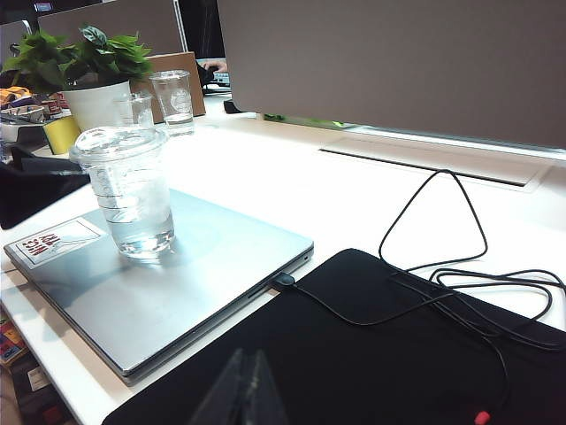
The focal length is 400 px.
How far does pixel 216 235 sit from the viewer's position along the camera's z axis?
47.3cm

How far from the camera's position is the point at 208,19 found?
4.318 feet

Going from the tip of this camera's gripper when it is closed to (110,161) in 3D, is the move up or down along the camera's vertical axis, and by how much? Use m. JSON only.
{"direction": "up", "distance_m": 0.083}

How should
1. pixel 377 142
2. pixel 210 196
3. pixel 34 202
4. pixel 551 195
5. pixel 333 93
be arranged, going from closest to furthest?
pixel 34 202, pixel 551 195, pixel 210 196, pixel 377 142, pixel 333 93

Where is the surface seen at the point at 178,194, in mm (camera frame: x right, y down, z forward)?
(-164, -25, 600)

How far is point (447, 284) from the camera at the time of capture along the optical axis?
387mm

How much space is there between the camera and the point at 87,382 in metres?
0.318

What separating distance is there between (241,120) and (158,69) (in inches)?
9.79

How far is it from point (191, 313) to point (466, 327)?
23.1cm

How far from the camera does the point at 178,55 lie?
1076 mm

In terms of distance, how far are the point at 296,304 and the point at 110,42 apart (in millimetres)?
764

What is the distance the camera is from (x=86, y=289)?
40.3cm

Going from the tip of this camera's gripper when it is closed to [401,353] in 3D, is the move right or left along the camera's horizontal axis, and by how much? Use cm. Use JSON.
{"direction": "right", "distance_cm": 9.6}

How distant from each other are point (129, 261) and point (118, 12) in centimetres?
102.2

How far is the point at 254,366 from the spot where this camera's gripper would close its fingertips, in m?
0.223

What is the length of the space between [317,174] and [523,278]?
365mm

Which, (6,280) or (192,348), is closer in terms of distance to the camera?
(192,348)

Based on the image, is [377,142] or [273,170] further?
[377,142]

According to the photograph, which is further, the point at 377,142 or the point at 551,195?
the point at 377,142

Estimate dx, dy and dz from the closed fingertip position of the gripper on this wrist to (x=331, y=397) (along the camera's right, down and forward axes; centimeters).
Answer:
(3.9, 9.2, 18.4)

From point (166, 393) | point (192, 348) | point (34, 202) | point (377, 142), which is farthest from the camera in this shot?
point (377, 142)

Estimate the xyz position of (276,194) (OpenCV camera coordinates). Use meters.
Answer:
(-0.018, -0.026, 0.623)

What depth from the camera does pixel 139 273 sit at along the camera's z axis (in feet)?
1.374

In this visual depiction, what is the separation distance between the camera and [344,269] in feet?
1.363

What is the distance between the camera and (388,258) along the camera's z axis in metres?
0.437

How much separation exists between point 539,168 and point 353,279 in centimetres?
40.6

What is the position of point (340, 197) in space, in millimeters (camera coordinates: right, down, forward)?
(76, -21, 591)
